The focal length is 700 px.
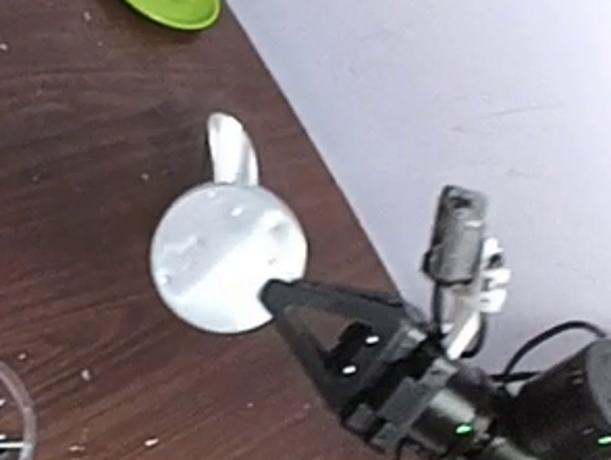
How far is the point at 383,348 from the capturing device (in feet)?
1.216

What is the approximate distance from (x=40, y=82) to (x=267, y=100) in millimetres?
276

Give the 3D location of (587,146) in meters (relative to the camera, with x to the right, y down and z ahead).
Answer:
(0.292, -0.086, 0.684)

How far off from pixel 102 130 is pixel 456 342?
1.216 feet

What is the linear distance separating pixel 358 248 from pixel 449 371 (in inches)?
15.89

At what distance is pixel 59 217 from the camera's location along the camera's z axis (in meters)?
0.520

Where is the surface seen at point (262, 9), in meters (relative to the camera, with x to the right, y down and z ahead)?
(-0.052, -0.289, 0.889)

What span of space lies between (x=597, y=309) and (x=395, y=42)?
0.372 metres

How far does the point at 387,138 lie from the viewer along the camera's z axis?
2.701ft

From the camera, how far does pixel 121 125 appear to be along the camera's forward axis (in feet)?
2.003

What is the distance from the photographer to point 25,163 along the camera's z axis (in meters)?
0.522

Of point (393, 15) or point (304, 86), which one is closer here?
point (393, 15)

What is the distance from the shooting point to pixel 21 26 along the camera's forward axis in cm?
58.7

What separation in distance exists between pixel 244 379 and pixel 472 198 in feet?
0.897

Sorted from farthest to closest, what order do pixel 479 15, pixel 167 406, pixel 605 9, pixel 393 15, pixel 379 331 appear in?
pixel 393 15 → pixel 479 15 → pixel 605 9 → pixel 167 406 → pixel 379 331

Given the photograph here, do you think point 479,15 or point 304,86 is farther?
point 304,86

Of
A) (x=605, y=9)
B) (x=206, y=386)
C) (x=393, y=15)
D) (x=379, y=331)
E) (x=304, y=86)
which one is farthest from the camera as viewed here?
(x=304, y=86)

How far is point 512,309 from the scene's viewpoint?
2.530ft

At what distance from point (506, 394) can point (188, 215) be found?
0.213 metres

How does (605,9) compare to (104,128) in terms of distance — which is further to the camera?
(605,9)

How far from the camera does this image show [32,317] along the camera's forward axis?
18.31 inches

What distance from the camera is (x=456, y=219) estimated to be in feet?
1.227

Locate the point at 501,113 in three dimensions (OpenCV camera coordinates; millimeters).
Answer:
(213, -125, 732)
